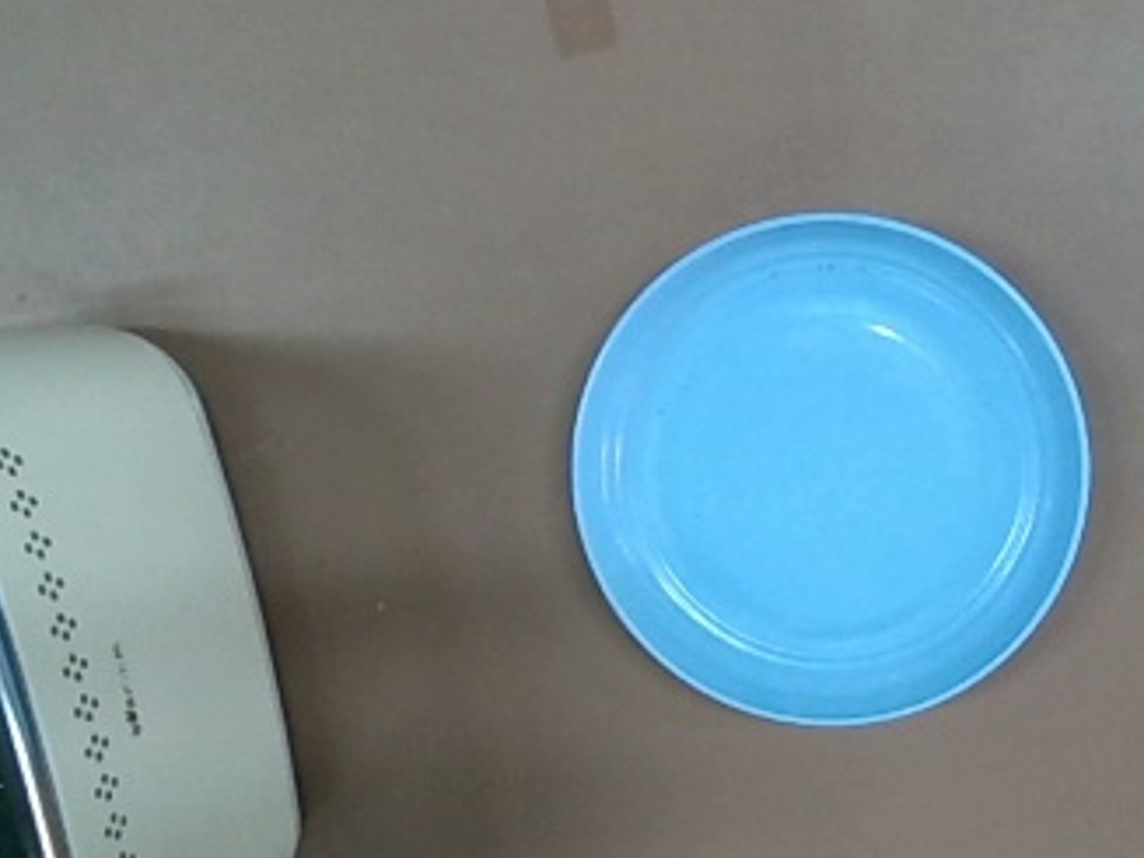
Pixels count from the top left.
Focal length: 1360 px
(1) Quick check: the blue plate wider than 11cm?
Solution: Yes
